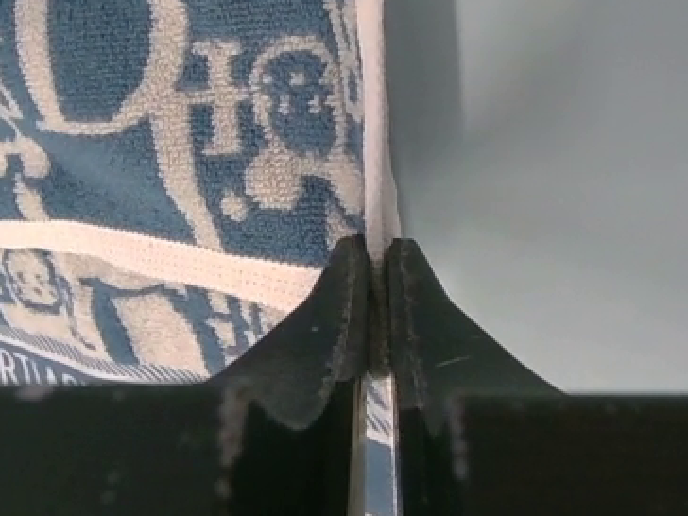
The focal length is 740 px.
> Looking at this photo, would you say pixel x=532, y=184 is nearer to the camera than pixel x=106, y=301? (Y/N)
Y
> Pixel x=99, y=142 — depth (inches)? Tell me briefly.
Around 8 inches.
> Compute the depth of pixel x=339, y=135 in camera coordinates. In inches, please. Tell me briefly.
It's about 7 inches away.
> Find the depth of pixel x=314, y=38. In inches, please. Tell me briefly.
Depth: 7 inches.
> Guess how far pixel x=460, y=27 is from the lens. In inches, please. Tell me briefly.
Around 6 inches.
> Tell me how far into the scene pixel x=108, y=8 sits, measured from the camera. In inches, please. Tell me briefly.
8 inches from the camera.
